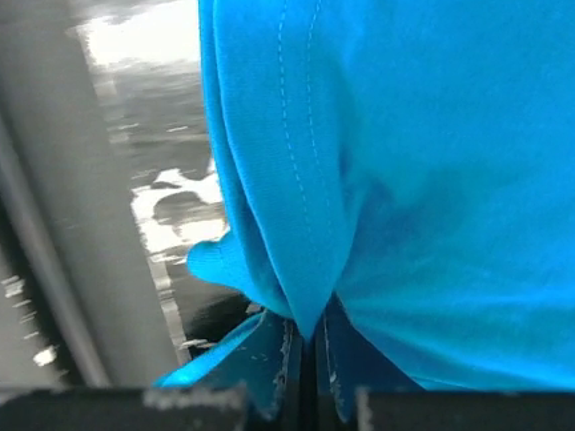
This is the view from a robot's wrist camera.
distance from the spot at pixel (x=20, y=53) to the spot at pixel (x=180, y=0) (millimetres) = 42
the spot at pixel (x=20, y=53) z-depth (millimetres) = 127
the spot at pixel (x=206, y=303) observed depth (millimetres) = 159
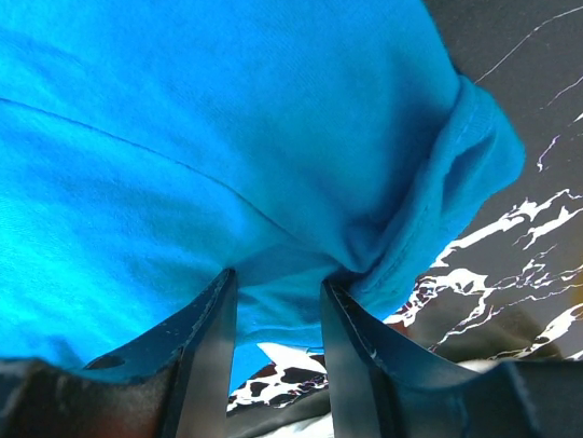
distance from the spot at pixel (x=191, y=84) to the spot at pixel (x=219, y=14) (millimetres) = 17
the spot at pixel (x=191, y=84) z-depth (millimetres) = 98
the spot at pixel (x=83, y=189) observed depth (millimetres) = 112
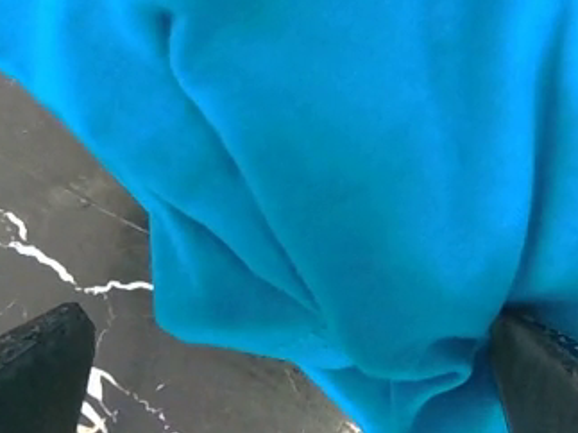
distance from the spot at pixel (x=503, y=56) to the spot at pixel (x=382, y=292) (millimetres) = 44
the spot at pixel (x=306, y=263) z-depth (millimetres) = 120
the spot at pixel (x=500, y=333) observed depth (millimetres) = 139
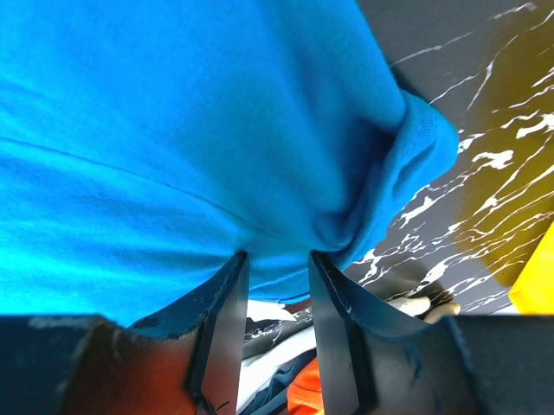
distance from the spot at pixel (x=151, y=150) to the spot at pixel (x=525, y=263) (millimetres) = 277
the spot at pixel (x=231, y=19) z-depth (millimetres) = 79
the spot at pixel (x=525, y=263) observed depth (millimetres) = 253
